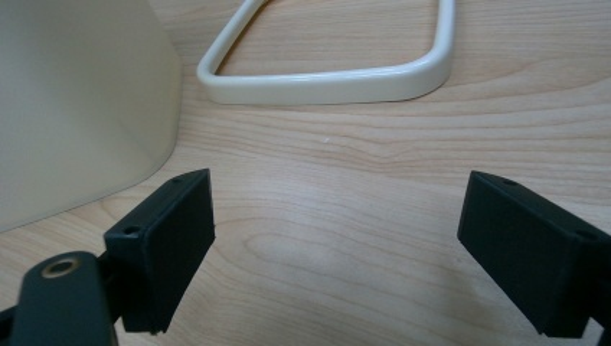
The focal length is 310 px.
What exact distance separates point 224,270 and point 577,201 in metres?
0.135

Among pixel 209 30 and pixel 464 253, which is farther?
pixel 209 30

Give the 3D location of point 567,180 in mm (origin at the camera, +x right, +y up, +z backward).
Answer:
(98, -3, -117)

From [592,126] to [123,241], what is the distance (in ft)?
0.561

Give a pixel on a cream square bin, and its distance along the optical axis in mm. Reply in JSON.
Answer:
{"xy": [71, 108], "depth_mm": 134}

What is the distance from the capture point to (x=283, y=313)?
0.369 feet

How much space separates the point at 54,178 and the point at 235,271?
4.21 inches

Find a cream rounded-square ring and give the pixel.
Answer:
(324, 87)

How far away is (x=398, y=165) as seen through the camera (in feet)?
0.457

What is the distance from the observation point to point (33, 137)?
0.444 ft

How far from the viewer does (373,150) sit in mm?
148

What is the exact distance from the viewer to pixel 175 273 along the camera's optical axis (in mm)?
73

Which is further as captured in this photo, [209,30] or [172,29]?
[172,29]

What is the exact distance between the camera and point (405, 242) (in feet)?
0.385

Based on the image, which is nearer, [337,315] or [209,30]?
[337,315]

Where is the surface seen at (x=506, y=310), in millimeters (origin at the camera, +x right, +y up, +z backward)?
(63, -43, -96)

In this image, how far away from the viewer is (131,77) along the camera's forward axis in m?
0.163

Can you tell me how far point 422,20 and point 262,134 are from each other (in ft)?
0.434

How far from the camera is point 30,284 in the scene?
0.055 meters
